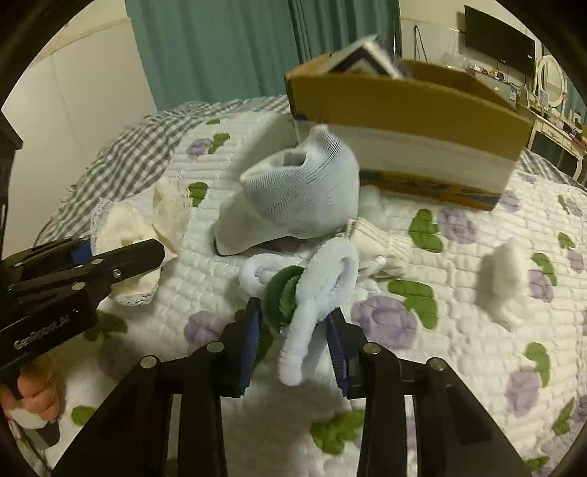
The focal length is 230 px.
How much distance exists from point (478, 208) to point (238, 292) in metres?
0.237

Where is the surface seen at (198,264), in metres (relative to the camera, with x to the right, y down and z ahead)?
(-0.080, 0.015, 0.182)

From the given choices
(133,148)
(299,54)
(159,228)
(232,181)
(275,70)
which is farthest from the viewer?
(299,54)

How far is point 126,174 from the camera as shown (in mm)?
268

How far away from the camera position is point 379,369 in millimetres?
63

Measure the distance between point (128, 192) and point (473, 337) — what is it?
1.403ft

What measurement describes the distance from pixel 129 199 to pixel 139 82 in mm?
646

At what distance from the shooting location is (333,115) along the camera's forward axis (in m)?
0.152

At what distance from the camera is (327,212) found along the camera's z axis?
0.141 metres

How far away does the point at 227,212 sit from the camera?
15.7 centimetres

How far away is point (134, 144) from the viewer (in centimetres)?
27.3

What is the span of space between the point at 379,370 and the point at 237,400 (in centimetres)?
10.0

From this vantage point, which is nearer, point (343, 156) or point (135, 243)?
point (135, 243)

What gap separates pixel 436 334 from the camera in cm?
11.7

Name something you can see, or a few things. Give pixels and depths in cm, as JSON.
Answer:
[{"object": "open cardboard box", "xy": [404, 121], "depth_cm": 13.5}, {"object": "pale blue-white sock", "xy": [297, 198], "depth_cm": 12.9}, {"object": "small ribbed white sock", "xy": [378, 242], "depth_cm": 13.9}, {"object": "green cuff", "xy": [279, 296], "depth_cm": 10.1}, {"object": "quilted floral bed cover", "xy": [459, 349], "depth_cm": 10.5}]

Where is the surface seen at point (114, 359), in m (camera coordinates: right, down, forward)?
(-0.144, 0.092, 0.124)

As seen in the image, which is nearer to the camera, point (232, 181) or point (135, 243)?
point (135, 243)

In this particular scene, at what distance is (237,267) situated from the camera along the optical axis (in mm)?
173
